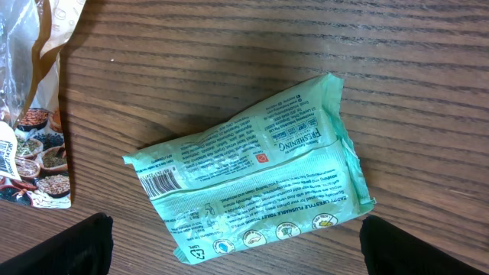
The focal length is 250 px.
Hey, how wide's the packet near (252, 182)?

0.07 m.

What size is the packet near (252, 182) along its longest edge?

0.11 m.

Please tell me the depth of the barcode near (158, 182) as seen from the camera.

0.14 m.

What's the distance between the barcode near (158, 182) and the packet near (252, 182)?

0.05 m.

